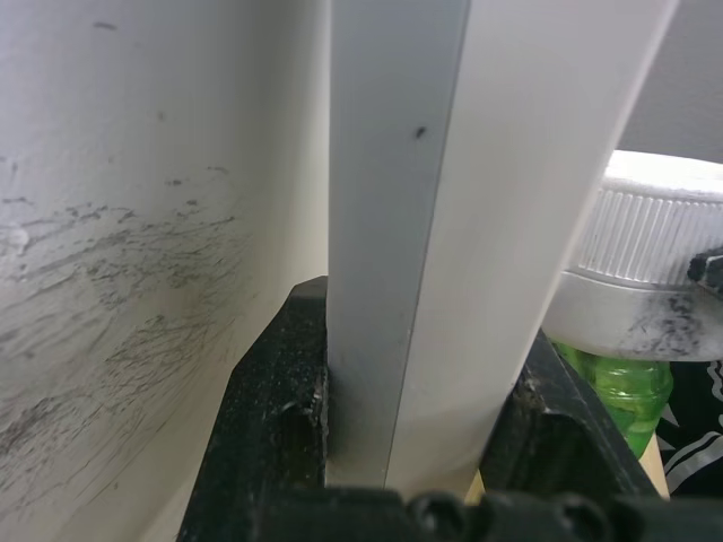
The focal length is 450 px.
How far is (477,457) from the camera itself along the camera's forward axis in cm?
6.9

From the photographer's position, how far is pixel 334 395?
6.7cm

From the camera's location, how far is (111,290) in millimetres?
72

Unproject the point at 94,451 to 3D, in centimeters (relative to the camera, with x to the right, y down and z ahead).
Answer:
(-4.9, 3.4, 8.1)

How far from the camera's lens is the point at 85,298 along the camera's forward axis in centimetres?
6.9

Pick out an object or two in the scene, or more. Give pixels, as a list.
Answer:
- green bottle (615, 391)

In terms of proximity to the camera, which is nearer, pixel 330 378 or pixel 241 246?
pixel 330 378

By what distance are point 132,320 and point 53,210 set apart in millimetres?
26

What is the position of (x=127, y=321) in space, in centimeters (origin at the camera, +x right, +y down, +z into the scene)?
(-4.2, 0.9, 7.8)

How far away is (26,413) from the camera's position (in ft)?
0.216

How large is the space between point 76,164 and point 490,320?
0.059 meters

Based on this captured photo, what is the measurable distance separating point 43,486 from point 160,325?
0.103ft

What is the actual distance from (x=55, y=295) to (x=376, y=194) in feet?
0.163

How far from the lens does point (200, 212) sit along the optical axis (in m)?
0.085

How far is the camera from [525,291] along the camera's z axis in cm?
5.4

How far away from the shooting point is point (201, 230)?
0.087 meters

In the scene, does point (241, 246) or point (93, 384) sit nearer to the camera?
point (93, 384)

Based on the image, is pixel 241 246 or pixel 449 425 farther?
pixel 241 246
